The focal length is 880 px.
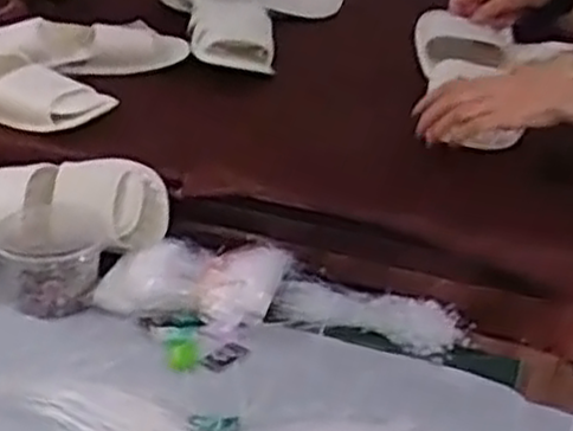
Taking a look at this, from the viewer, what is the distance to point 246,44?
1254 millimetres

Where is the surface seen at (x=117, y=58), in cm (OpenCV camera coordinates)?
(-23.9, -22.3, 124.0)

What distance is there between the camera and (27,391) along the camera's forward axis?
2.451ft

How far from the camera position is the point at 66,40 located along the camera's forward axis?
1213mm

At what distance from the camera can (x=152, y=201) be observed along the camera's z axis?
3.115ft

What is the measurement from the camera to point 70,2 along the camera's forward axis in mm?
1435

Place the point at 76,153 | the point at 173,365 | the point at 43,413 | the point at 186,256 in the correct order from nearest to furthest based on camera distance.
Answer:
the point at 43,413 < the point at 173,365 < the point at 186,256 < the point at 76,153

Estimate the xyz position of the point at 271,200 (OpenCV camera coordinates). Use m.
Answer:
(-0.017, -0.015, 0.923)

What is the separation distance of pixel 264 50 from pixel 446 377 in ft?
2.04

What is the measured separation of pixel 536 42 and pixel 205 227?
60.2cm

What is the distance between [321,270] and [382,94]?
0.40m

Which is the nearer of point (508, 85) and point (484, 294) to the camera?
point (484, 294)

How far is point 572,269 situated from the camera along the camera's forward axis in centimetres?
83.6

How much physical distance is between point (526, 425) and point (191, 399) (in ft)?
0.92

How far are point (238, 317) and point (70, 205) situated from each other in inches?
8.85

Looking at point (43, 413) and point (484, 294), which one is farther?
point (484, 294)

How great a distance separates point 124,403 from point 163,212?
26.9 centimetres

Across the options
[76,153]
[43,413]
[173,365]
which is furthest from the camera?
[76,153]

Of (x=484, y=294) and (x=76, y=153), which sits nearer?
(x=484, y=294)

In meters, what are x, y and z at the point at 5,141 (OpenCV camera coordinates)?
(-0.342, -0.091, 1.045)

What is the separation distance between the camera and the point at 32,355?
794 mm

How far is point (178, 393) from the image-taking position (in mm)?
764

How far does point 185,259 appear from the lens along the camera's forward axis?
89.2 centimetres
